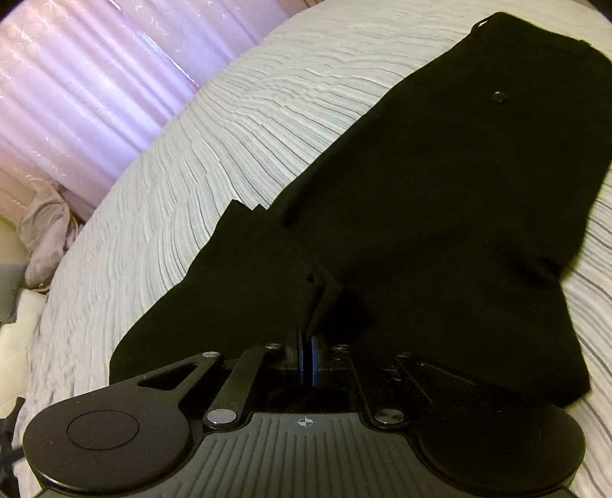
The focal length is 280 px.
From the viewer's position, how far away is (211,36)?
1081 mm

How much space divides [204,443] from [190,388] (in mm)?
22

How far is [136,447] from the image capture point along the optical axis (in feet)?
0.141

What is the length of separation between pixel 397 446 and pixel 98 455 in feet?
0.200

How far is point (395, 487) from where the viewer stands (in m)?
0.039

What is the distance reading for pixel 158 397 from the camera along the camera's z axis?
2.43 inches

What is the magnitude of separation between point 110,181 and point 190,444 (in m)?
1.651

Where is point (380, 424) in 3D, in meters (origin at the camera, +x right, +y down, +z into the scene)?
(0.017, 0.034, 0.056)

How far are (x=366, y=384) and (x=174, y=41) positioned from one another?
169.4 centimetres

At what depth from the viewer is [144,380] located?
0.070 meters

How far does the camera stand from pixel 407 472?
42 mm

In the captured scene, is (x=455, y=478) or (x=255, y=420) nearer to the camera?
(x=455, y=478)

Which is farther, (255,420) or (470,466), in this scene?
(255,420)

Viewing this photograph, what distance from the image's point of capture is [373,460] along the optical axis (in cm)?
4.6

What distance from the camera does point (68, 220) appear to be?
1097 mm

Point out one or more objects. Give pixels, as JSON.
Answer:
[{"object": "bed", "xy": [214, 161]}, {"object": "crumpled pinkish-grey cloth", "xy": [46, 234]}]

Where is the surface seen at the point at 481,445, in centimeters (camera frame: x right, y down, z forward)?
(3.7, 3.7, 4.3)
